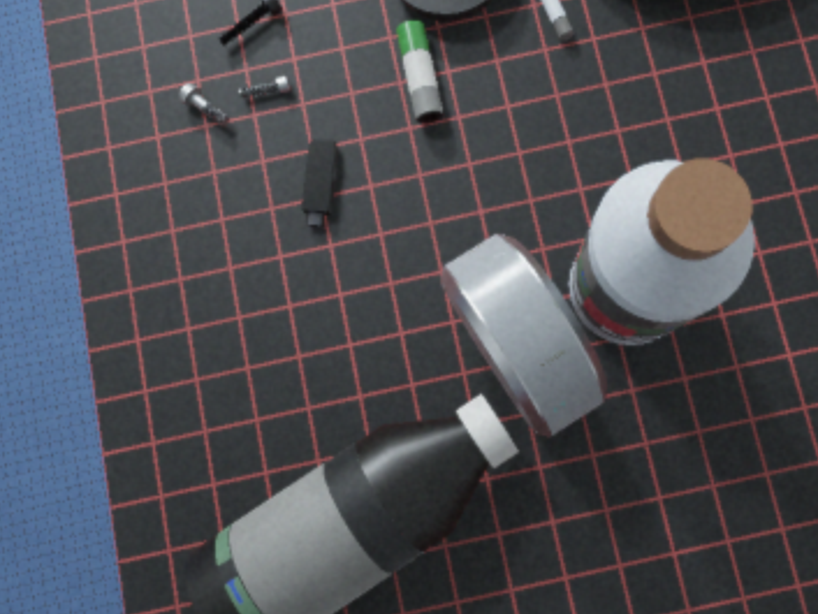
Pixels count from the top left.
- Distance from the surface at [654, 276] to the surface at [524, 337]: 52 mm
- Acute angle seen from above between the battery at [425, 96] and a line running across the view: 79 deg
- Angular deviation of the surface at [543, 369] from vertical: 64 deg
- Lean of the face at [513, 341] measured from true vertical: 84 deg
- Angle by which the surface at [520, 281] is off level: 20 deg
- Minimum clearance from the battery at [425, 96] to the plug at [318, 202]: 42 mm
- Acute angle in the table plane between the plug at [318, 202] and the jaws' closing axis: 87 deg
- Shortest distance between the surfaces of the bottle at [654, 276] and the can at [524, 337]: 15 mm
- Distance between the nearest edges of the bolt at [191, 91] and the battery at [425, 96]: 93 mm
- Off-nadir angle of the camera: 12 deg
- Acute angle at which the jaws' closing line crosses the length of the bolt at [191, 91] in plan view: 37 deg
